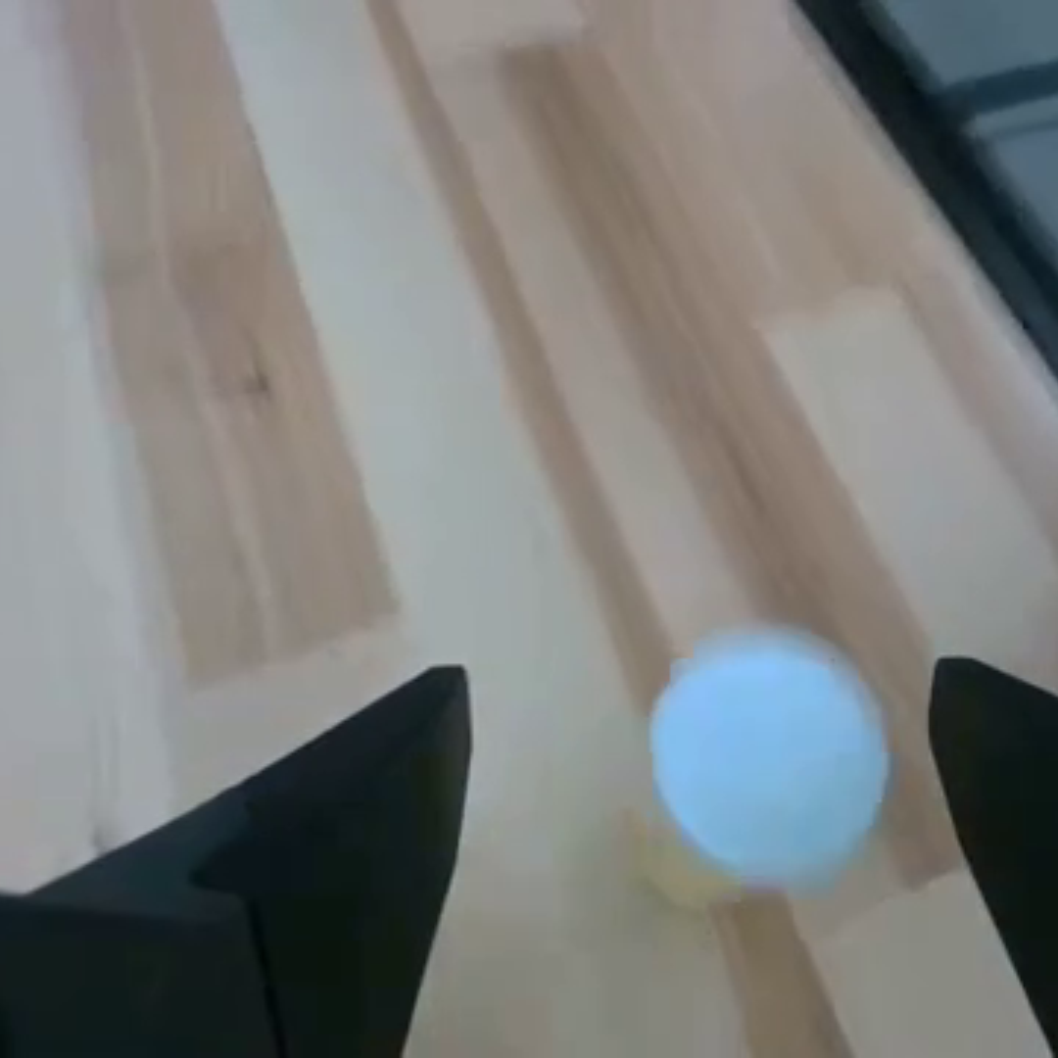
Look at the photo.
Grasp planning: width of the white cap in cm? Round it. Spell it out.
three centimetres
